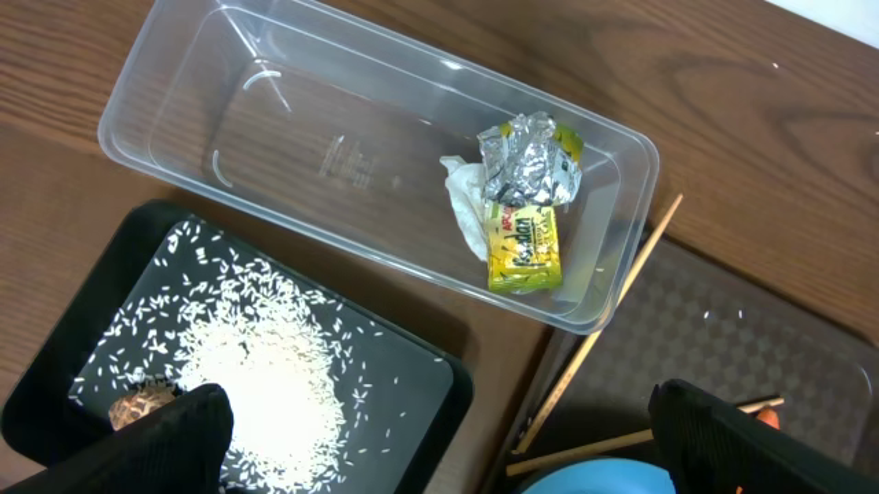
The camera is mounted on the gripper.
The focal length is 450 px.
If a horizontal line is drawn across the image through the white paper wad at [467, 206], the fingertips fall below it.
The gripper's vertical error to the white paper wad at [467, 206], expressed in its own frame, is 49mm down.
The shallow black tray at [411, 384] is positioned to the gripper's left.
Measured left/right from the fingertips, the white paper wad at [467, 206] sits 19mm right.
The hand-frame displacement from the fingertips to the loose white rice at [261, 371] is 136mm left, 159mm down and 189mm forward.
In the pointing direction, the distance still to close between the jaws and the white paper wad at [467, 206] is 250mm.
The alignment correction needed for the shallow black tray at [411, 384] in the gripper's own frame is 24mm left and 176mm down.
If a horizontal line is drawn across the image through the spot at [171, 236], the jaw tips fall below it.
